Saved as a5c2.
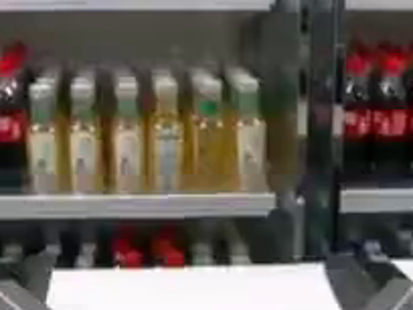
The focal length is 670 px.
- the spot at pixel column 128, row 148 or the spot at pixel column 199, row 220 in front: spot at pixel column 128, row 148
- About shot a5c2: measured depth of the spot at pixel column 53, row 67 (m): 1.3
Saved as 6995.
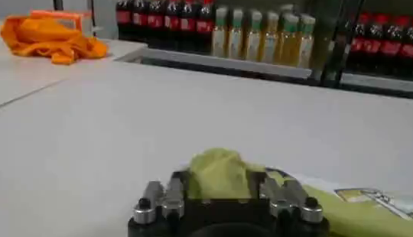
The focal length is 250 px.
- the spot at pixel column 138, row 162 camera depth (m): 0.3
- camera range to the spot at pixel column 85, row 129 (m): 0.3
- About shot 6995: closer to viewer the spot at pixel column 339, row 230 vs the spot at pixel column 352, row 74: spot at pixel column 339, row 230
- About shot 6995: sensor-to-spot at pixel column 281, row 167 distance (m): 0.3
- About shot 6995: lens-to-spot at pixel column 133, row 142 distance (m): 0.3
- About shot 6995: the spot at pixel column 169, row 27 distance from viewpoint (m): 1.1
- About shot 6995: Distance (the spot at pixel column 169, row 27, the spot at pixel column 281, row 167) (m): 0.9
